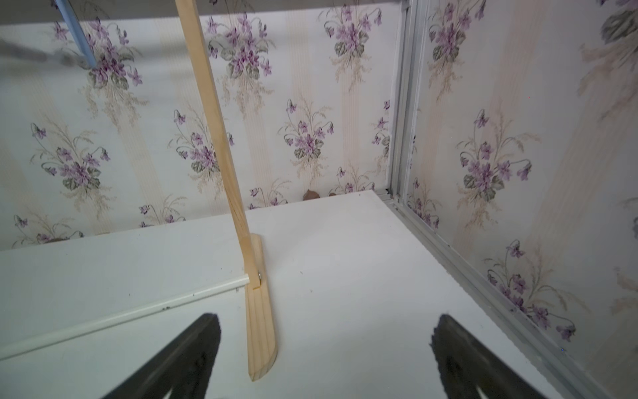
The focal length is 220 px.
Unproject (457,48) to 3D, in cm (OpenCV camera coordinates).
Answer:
(23.1, -23.7, 37.9)

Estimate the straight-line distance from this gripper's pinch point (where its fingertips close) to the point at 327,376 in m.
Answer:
0.17

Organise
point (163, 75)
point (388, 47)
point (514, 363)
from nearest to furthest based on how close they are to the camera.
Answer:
1. point (514, 363)
2. point (163, 75)
3. point (388, 47)

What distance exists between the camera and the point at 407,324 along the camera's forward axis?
0.26m

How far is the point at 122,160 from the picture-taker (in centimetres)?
44.3

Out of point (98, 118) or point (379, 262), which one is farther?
point (98, 118)

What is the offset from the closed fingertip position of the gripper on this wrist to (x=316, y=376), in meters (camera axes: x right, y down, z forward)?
(-0.006, 0.114, 0.126)

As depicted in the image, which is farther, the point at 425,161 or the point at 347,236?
the point at 425,161

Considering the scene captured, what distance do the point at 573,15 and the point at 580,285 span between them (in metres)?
0.28

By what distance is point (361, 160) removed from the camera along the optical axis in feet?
1.82

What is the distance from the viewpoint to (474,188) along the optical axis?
15.11 inches

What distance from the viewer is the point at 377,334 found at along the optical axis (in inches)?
9.96

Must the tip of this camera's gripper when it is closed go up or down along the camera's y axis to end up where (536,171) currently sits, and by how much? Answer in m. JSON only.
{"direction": "up", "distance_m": 0.084}

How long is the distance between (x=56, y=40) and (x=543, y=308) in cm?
82.0

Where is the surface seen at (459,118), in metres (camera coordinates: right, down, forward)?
(0.244, -0.132, 0.396)

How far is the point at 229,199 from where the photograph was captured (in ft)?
0.85

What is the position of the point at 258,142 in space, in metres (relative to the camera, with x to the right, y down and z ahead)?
(-0.138, -0.115, 0.487)

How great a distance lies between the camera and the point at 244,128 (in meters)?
0.47

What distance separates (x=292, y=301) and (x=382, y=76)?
0.45m

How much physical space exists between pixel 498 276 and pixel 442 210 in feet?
0.48

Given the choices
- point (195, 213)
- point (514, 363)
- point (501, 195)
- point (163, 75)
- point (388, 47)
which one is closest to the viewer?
point (514, 363)

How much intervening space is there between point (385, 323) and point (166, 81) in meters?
0.52

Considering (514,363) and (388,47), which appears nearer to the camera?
(514,363)

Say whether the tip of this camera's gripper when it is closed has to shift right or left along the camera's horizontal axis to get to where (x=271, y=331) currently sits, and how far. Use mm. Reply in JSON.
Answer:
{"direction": "left", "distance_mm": 57}

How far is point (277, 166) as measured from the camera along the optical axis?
0.52 meters

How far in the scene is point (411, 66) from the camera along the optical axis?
1.517 feet

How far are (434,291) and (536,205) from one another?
0.17m
